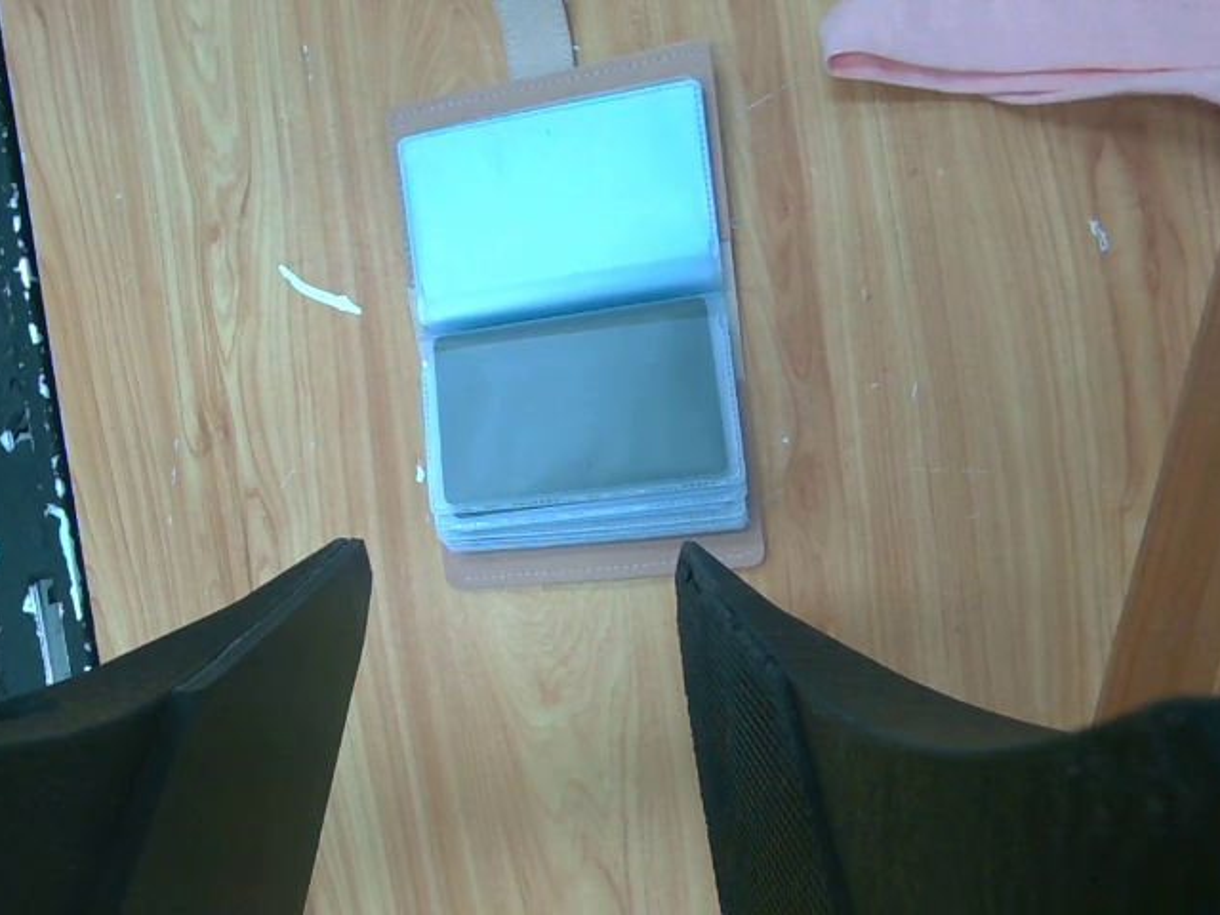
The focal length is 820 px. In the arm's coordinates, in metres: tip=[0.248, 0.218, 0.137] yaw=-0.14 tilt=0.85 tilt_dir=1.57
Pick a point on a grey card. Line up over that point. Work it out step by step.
Grey card: pixel (578, 399)
Where the gripper would land: (576, 509)
Offset right in the image ≈ 0.000 m
Offset up in the image ≈ 0.033 m
Image right, in the arm's axes = (cos(yaw), sin(yaw)) = (cos(-0.14), sin(-0.14)) = (0.990, -0.140)
Image up, in the arm's axes = (-sin(yaw), cos(yaw)) = (0.140, 0.990)
Move = offset right × image right + offset up × image up = 0.000 × (0.990, -0.140) + 0.033 × (0.140, 0.990) = (0.005, 0.033) m
New position = tip + move = (0.248, 0.218) + (0.005, 0.033) = (0.253, 0.251) m
Length of the move = √(0.005² + 0.033²) = 0.033 m
Lined up to begin with (within 0.02 m)? 0.033 ≥ 0.02, so no
